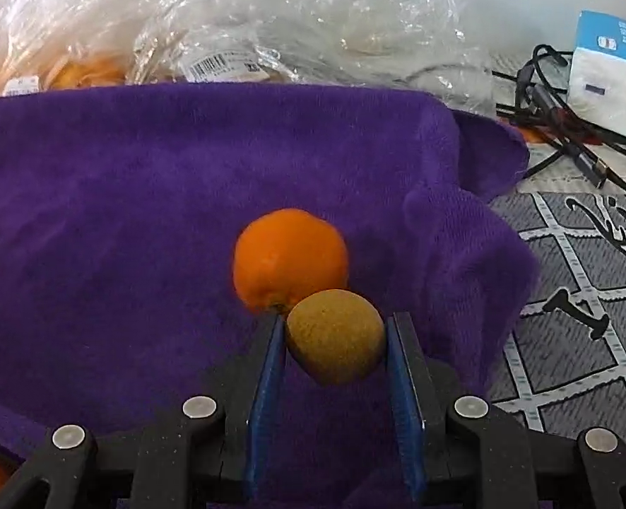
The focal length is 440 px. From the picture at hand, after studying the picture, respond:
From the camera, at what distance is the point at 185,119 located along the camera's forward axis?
0.239 metres

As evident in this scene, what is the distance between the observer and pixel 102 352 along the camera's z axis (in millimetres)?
159

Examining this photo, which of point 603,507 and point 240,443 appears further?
point 240,443

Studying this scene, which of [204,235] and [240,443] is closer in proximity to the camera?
[240,443]

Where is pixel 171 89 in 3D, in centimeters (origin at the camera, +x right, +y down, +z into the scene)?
(-8.5, -9.6, 23.5)

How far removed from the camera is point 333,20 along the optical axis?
0.281 meters

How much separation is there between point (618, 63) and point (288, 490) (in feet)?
1.006

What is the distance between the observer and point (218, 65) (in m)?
0.254

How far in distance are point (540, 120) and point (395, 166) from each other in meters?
0.135

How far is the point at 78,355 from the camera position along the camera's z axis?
158 mm

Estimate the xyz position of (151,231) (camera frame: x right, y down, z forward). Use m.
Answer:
(-0.079, -0.010, 0.202)

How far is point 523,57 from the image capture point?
1.128ft

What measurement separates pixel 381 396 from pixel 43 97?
11.13 inches

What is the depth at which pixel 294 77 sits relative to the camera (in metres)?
0.247

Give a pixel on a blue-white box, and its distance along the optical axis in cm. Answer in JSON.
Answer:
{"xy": [625, 86], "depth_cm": 22.5}

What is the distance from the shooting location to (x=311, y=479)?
12.6cm

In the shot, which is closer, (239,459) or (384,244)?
(239,459)

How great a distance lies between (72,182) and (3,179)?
2.59 inches

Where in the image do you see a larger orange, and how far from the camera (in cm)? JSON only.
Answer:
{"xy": [290, 258], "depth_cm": 14.2}
